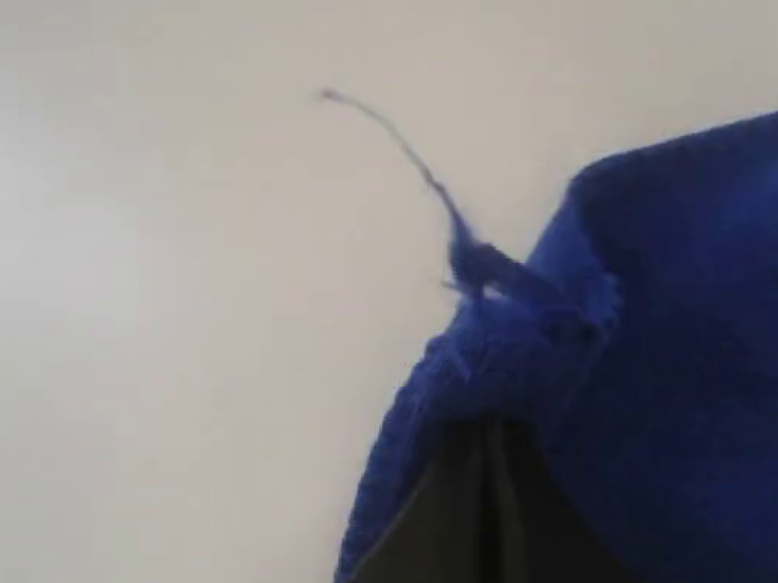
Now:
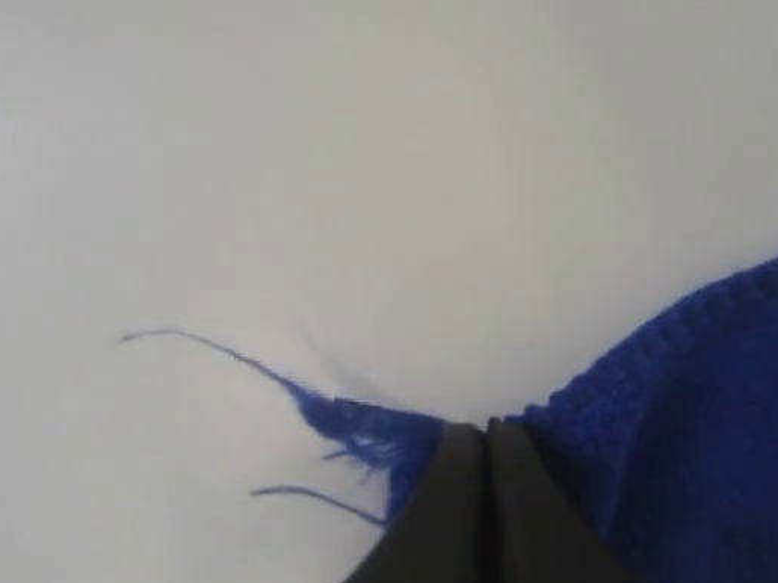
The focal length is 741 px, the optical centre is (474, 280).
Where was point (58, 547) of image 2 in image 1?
[73, 412]
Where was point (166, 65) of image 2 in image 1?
[218, 44]
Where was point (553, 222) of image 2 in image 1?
[512, 155]
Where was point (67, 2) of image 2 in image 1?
[151, 2]
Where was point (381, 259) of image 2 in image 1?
[368, 183]
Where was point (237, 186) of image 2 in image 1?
[260, 129]
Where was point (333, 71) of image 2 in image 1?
[344, 45]
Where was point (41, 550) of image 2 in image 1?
[59, 414]
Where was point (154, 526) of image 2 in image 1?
[155, 396]
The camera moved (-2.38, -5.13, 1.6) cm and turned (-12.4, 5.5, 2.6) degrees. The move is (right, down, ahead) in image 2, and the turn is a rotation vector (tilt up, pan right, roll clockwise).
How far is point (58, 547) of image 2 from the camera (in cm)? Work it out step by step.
Match in image 1: (73, 412)
Lens distortion: small
Corrected for the turn = (73, 412) rotated by (12.4, -5.5, -2.6) degrees = (-13, 273)
Shift in y = 273 - 547 = -274 px
Pixels from centre = 273 - 280 = -7 px
Depth = (focal length × move down - pixels from centre × move ahead) / shift = (741 × (-5.13) - (-7) × 1.6) / (-274) = (-3801.33 - (-11.2)) / (-274) = -3790.13 / (-274) = 13.8 cm
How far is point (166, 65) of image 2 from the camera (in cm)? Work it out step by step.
Match in image 1: (218, 44)
Lens distortion: small
Corrected for the turn = (218, 44) rotated by (12.4, -5.5, -2.6) degrees = (88, -148)
Shift in y = -148 - 65 = -213 px
Pixels from centre = -148 - 280 = -428 px
Depth = (focal length × move down - pixels from centre × move ahead) / shift = (741 × (-5.13) - (-428) × 1.6) / (-213) = (-3801.33 - (-684.8)) / (-213) = -3116.53 / (-213) = 14.6 cm
